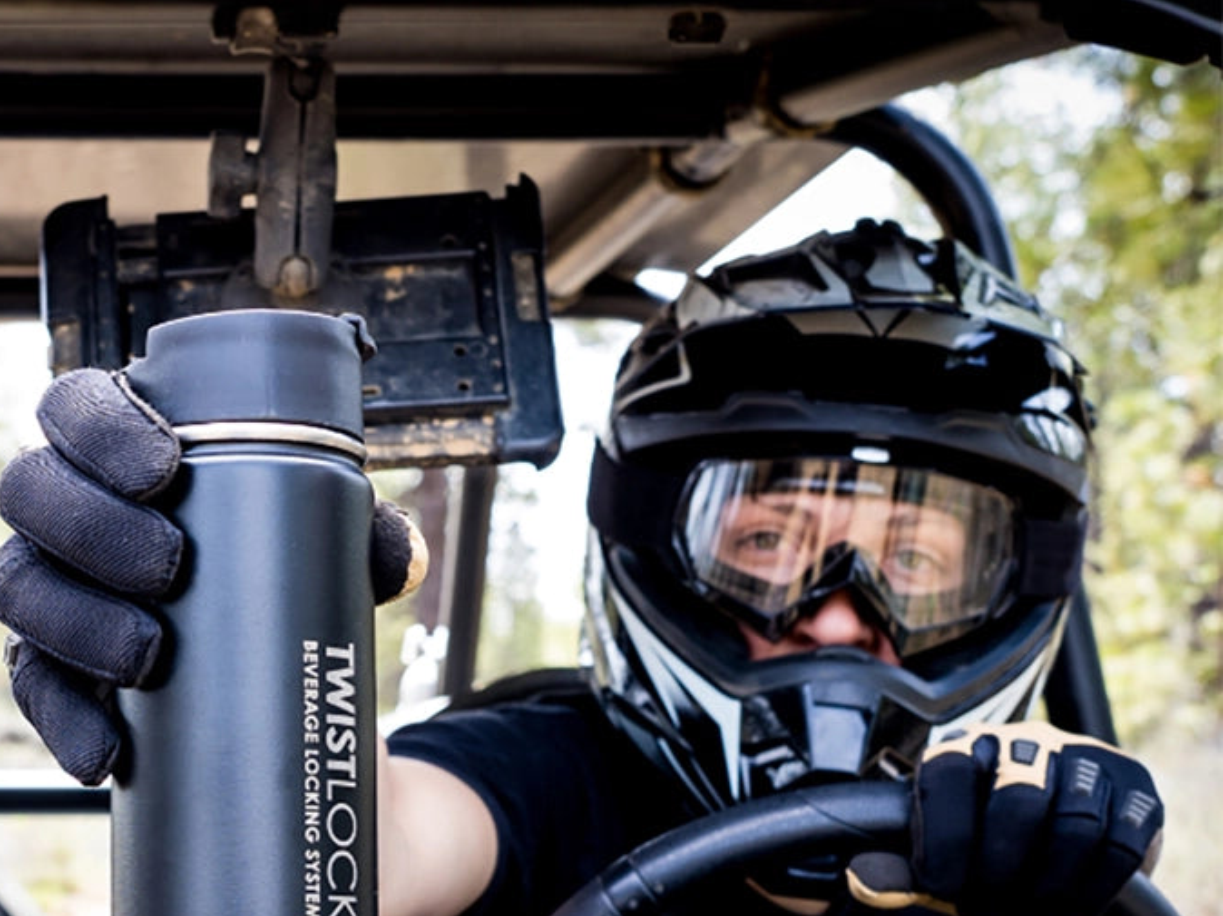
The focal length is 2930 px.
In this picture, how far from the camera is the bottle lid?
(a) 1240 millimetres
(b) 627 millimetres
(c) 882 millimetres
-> (c) 882 millimetres
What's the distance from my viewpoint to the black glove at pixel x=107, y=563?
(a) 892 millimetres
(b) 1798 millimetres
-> (a) 892 millimetres
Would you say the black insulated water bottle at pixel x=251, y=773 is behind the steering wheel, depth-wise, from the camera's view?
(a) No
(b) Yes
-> (a) No
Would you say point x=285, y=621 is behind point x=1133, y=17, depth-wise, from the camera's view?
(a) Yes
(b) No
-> (b) No
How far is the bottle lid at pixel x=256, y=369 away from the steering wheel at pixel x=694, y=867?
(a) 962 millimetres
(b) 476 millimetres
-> (b) 476 millimetres
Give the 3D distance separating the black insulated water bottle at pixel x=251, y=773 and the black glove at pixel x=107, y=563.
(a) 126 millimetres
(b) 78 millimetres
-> (b) 78 millimetres
